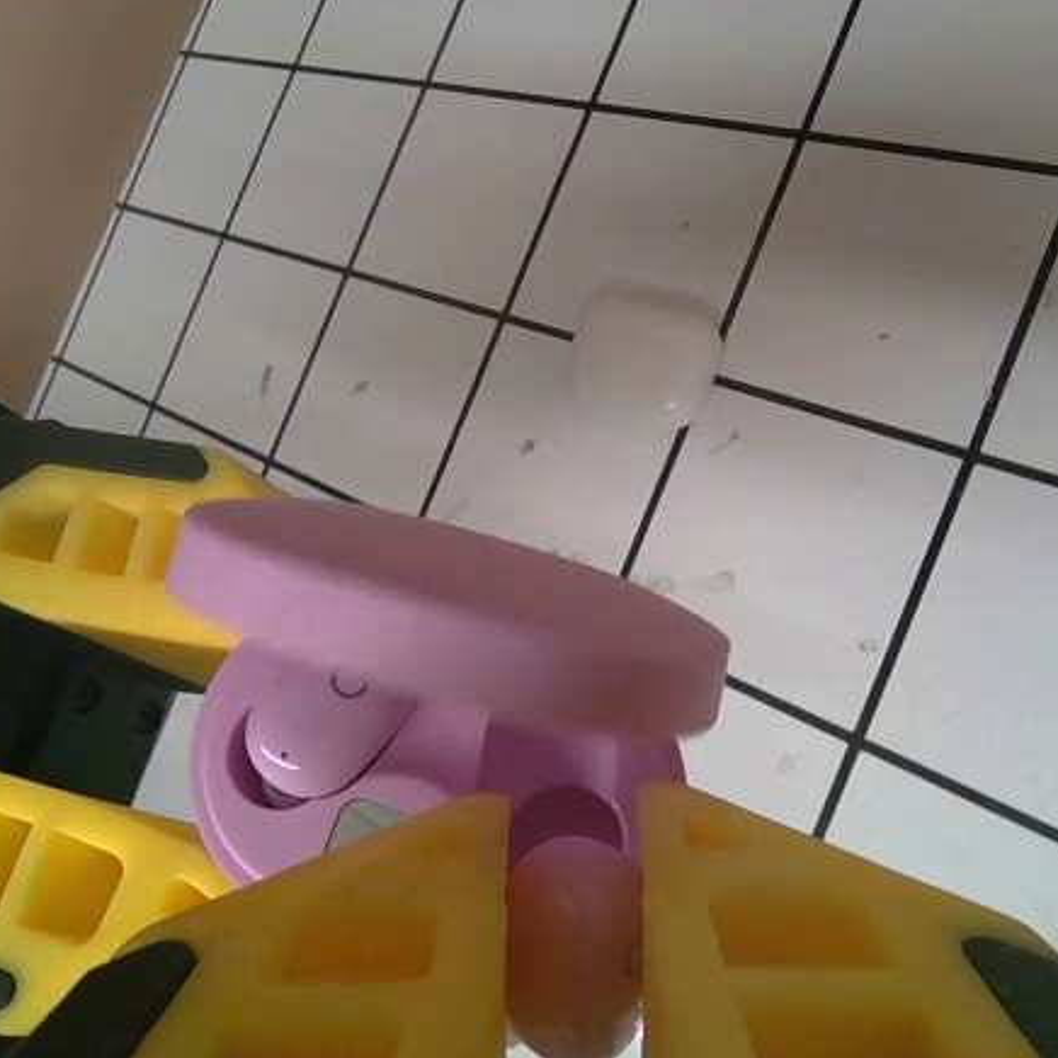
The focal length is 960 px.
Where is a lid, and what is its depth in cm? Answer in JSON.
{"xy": [425, 610], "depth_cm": 7.7}
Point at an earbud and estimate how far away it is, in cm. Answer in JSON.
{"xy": [319, 726], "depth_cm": 10.8}
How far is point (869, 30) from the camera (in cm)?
36.0
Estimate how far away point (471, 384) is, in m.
0.416
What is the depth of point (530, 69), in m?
0.438
